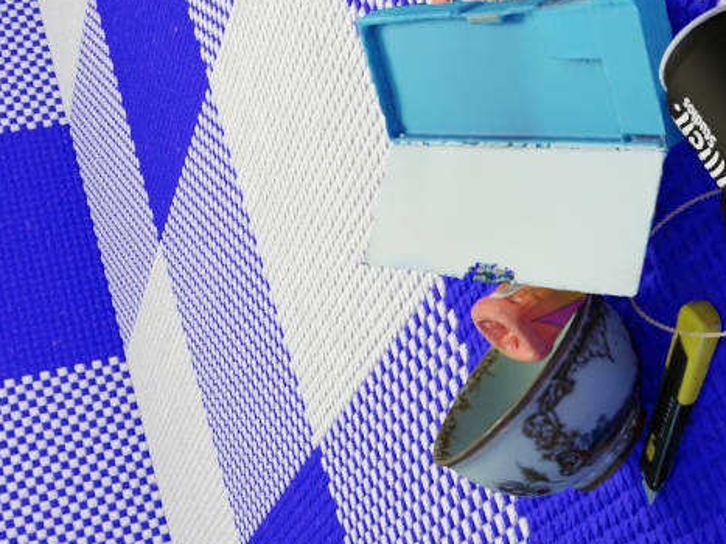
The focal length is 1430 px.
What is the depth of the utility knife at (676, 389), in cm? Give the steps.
Edges: (705, 301), (651, 500)
Actual span across the view ≈ 13.3 cm
Apparent span = √((705 − 651)² + (500 − 301)²) = 206 px
Distance from the camera = focal length × actual span / apparent span = 1430 × 13.3 / 206 = 92.3 cm
